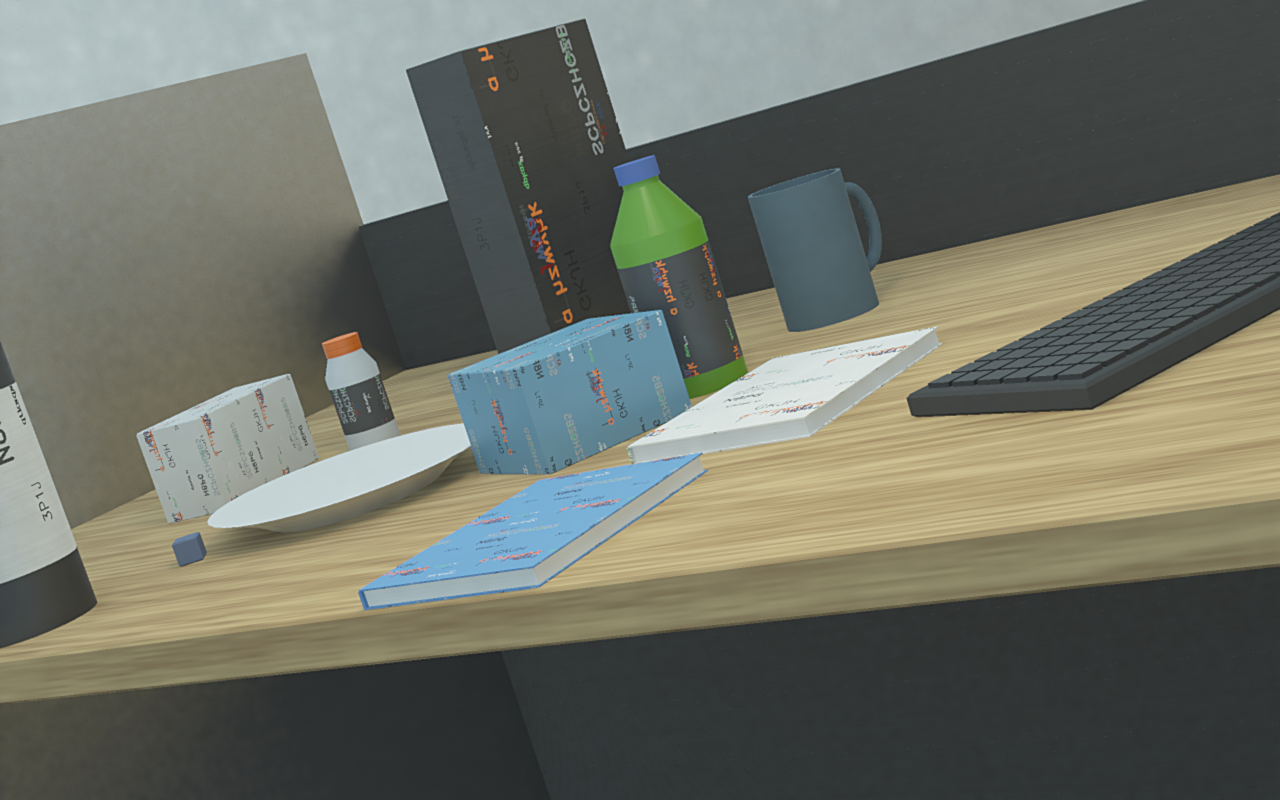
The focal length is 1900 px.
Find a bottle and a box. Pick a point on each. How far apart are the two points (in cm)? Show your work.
Bottle: at (358, 393), depth ≈ 154.2 cm
Box: at (529, 176), depth ≈ 149.4 cm
Offset across the image ≈ 22.2 cm
Depth offset = 154.2 - 149.4 = 4.8 cm
Total distance = sqrt(offset across the image^2 + depth offset^2) = sqrt(22.2^2 + 4.8^2) = 22.7 cm
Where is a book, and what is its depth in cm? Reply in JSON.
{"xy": [786, 397], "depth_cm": 115.4}
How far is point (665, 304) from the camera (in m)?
1.31
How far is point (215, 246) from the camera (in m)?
1.81
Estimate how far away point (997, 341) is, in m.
1.19
